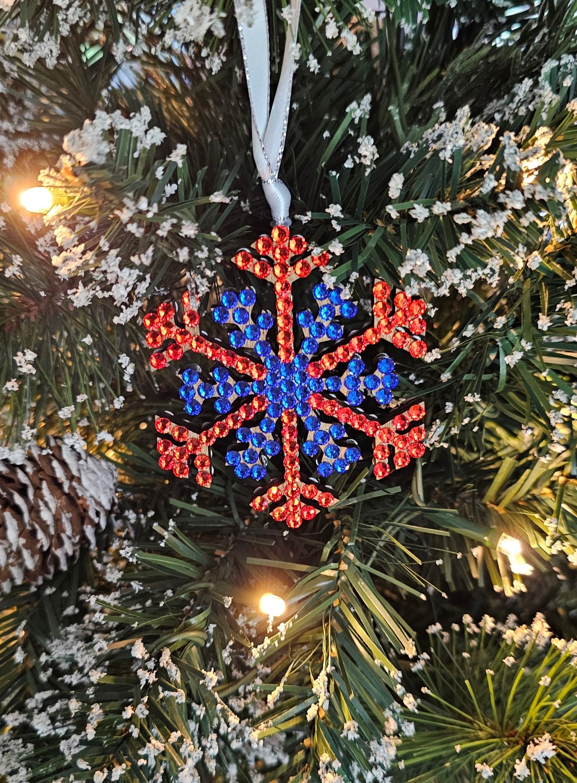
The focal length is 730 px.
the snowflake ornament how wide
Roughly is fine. Approximately 84 mm.
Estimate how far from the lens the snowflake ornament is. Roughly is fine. Approximately 214 mm.
